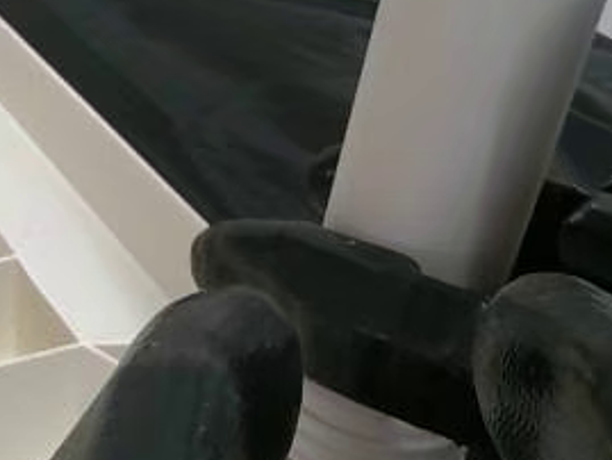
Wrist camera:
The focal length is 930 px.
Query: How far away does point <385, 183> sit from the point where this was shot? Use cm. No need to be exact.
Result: 16 cm.
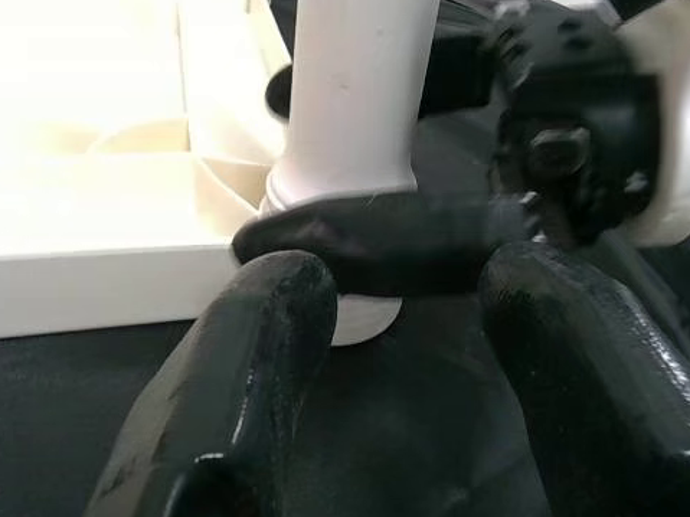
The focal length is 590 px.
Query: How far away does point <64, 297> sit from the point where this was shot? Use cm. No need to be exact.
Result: 17 cm.
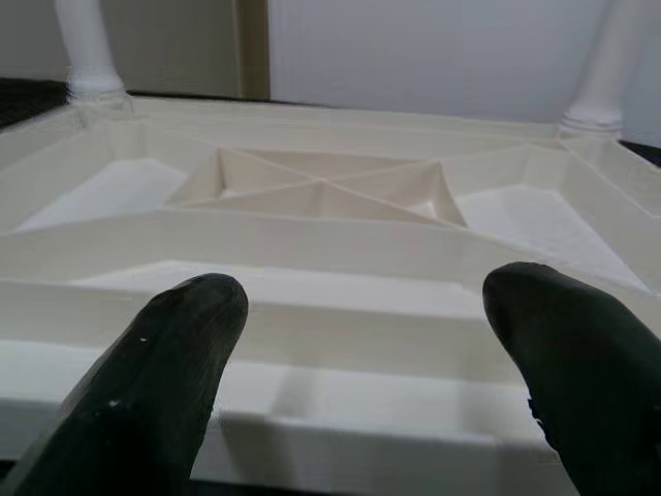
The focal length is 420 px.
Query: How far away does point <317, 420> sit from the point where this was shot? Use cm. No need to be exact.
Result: 12 cm.
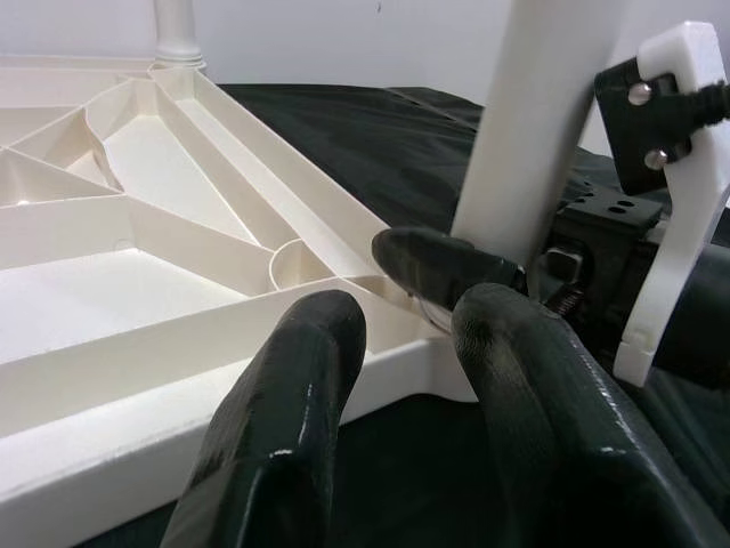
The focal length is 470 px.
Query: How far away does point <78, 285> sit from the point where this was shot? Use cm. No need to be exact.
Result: 21 cm.
